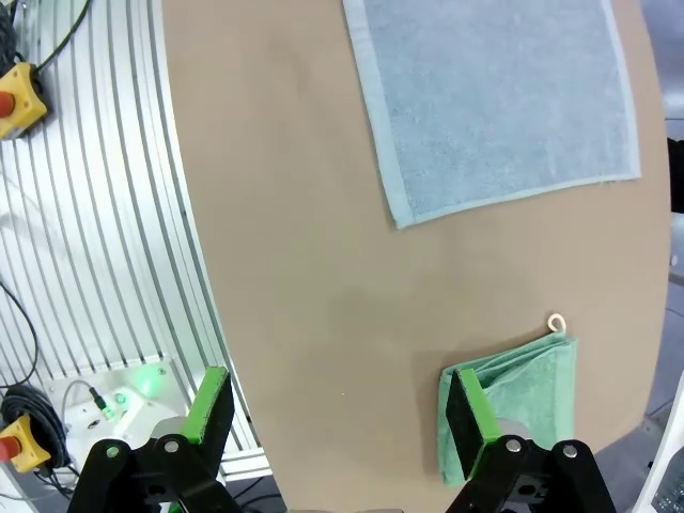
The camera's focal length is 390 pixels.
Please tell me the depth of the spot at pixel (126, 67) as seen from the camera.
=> 38.8 centimeters or so.
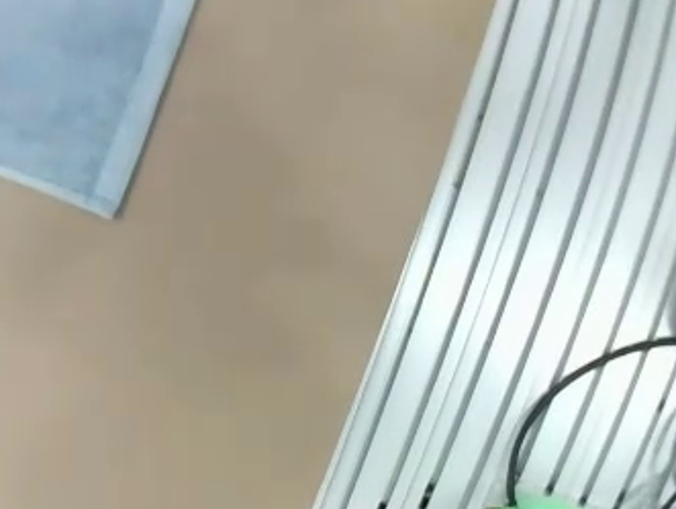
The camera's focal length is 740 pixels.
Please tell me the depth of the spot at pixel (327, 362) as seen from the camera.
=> 41.9 centimeters or so.
